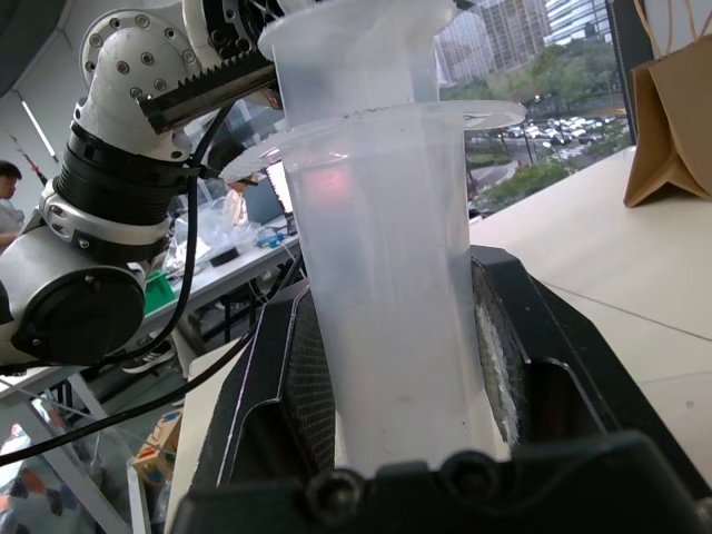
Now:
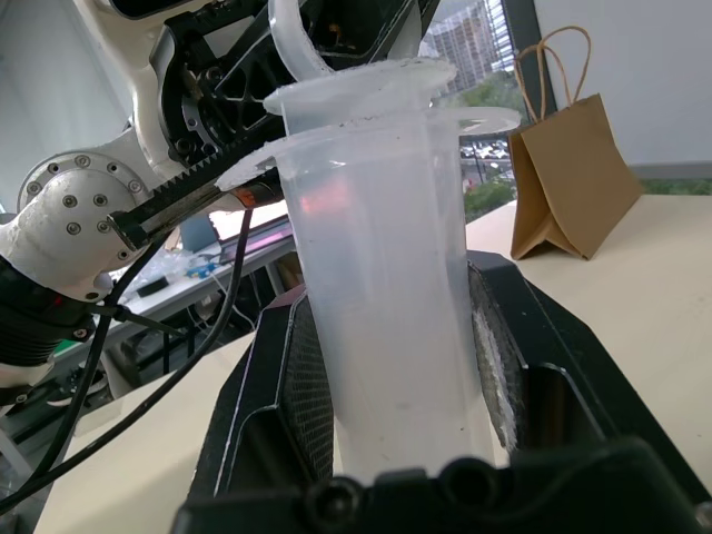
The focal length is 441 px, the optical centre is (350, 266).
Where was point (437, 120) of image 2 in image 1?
moved
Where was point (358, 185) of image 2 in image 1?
moved
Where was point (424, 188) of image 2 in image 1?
moved
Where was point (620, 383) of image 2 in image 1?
on the gripper
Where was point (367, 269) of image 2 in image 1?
moved
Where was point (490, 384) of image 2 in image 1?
on the gripper
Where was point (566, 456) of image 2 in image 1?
on the gripper
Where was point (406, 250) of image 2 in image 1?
moved
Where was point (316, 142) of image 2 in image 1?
moved
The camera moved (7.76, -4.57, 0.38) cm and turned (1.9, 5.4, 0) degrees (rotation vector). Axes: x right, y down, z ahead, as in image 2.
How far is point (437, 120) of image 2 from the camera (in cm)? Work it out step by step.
In image 1: it moved, so can't triangulate
Depth ≈ 7.4 cm
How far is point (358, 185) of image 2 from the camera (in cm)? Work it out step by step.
In image 1: it moved, so can't triangulate
Depth ≈ 7.5 cm
